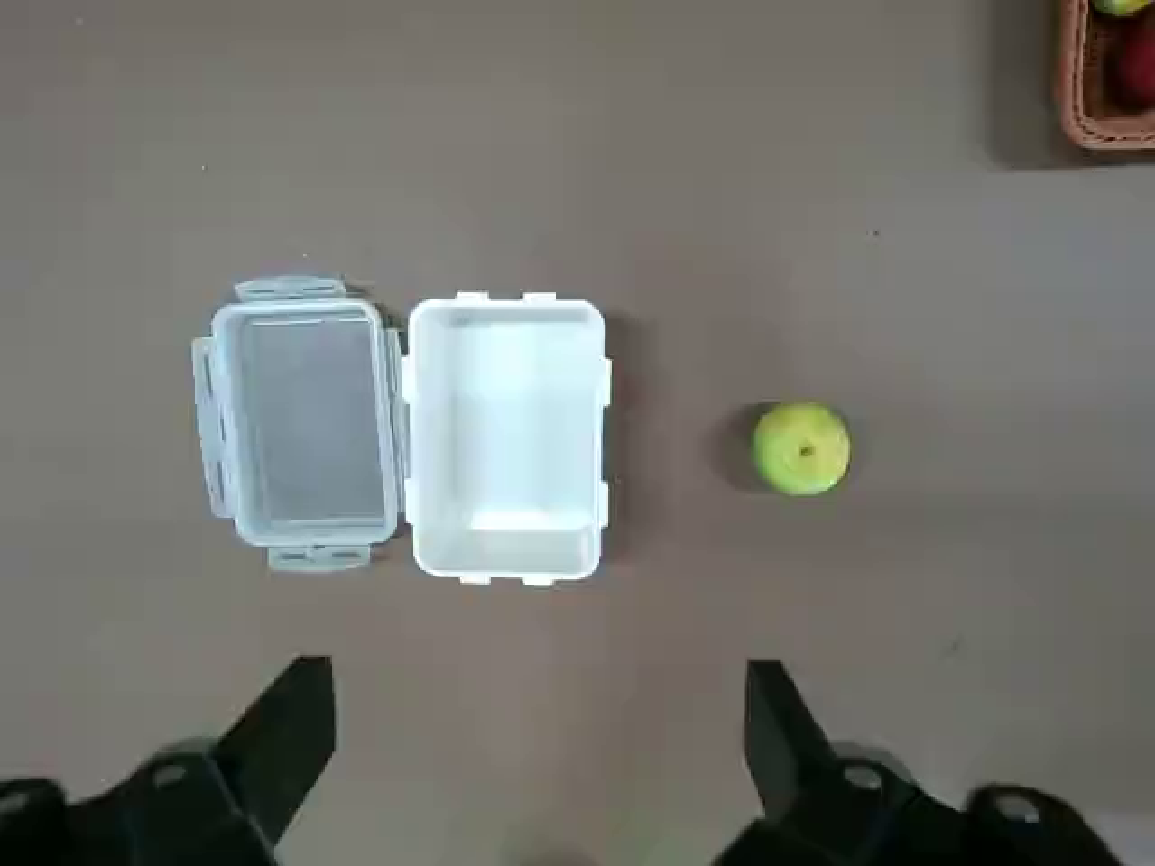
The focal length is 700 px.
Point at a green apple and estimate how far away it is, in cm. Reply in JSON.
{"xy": [800, 437], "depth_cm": 57.6}
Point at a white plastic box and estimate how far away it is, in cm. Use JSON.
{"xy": [334, 433], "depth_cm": 65.1}
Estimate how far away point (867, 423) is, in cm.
63.8
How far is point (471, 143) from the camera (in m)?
0.613
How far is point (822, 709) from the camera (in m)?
0.678
